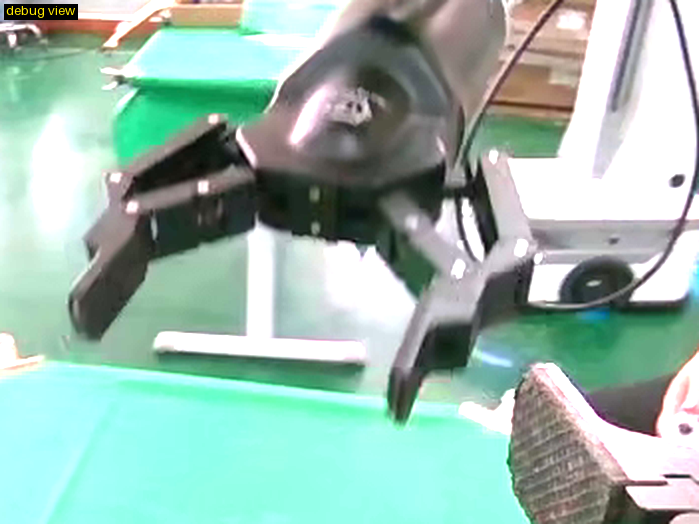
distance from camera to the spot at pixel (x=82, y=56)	471 cm.
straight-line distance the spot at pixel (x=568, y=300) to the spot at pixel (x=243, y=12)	118 cm.
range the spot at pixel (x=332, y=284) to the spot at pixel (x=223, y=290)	32 cm.
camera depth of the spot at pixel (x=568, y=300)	254 cm.
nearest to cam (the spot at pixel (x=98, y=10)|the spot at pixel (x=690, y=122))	The spot at pixel (x=690, y=122).
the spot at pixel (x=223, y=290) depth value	255 cm.
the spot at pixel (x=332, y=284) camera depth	258 cm.
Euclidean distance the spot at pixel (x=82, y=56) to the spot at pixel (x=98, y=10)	60 cm.
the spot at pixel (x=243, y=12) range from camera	230 cm.
